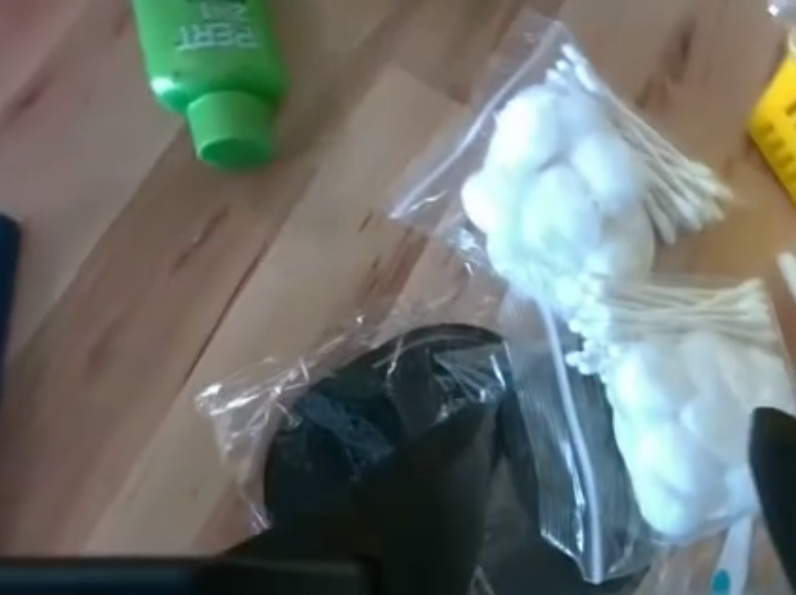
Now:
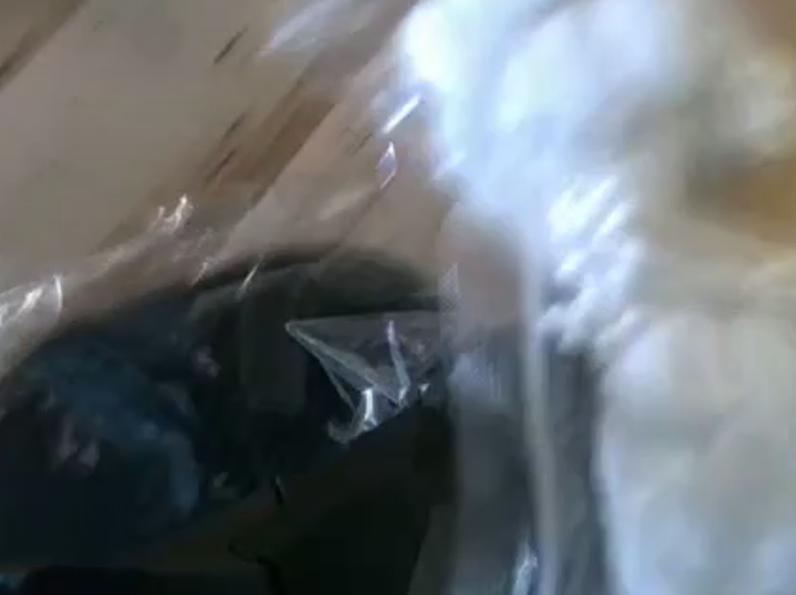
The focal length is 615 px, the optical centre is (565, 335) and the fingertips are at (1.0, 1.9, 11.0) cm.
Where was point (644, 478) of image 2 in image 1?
[642, 443]
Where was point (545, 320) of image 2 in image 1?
[567, 358]
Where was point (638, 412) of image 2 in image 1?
[628, 405]
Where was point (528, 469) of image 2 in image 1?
[570, 441]
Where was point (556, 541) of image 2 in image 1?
[594, 483]
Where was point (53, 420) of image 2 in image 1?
[312, 439]
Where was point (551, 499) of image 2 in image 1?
[586, 458]
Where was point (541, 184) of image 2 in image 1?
[551, 275]
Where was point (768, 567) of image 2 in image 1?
[734, 487]
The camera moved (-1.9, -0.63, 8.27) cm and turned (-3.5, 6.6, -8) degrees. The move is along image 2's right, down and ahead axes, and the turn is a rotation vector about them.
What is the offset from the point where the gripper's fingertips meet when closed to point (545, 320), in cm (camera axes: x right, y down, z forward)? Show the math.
In image 1: (567, 358)
Lens distortion: small
Corrected for the turn = (567, 358) rotated by (3.5, -6.6, 8) degrees = (495, 316)
Parallax in x = 495 - 545 = -50 px
Pixels from centre = 495 - 565 = -70 px
Depth = (focal length · move right - pixels from centre · move ahead) / parallax = (615 · (-1.9) - (-70) · 8.27) / (-50) = (-1168.5 - (-578.9)) / (-50) = -589.6 / (-50) = 11.8 cm
Right of the camera = (x - centre x) · depth / focal length = (545 - 565) · 11.8 / 615 = -0.4 cm
Down from the camera = (y - centre y) · depth / focal length = (320 - 335) · 11.8 / 615 = -0.3 cm
From the fingertips = (right, down, depth) - fingertips = (-0.4, -0.3, 11.8) - (1.0, 1.9, 11.0) = (-1.4, -2.2, 0.8) cm
Would closing now pinch that exact spot? no
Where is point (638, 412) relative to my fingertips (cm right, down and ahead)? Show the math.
In image 1: (628, 405)
Lens distortion: small
Corrected for the turn = (628, 405) rotated by (3.5, -6.6, 8) degrees = (549, 370)
Parallax in x = 549 - 638 = -89 px
Pixels from centre = 549 - 565 = -16 px
Depth = (focal length · move right - pixels from centre · move ahead) / parallax = (615 · (-1.9) - (-16) · 8.27) / (-89) = (-1168.5 - (-132.32)) / (-89) = -1036.18 / (-89) = 11.6 cm
Right of the camera = (x - centre x) · depth / focal length = (638 - 565) · 11.6 / 615 = 1.4 cm
Down from the camera = (y - centre y) · depth / focal length = (412 - 335) · 11.6 / 615 = 1.5 cm
From the fingertips = (right, down, depth) - fingertips = (1.4, 1.5, 11.6) - (1.0, 1.9, 11.0) = (0.4, -0.4, 0.6) cm
Would closing now pinch that exact spot? maybe
